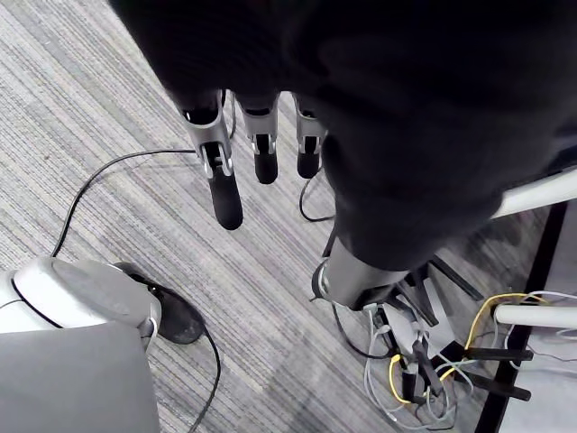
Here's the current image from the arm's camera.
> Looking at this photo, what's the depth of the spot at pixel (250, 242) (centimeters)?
59cm
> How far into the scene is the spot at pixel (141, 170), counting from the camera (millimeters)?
531mm
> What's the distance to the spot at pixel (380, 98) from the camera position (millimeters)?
54mm
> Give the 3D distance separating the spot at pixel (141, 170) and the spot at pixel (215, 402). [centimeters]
46cm
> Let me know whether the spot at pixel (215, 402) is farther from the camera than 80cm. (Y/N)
N
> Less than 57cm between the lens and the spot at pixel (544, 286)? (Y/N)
N
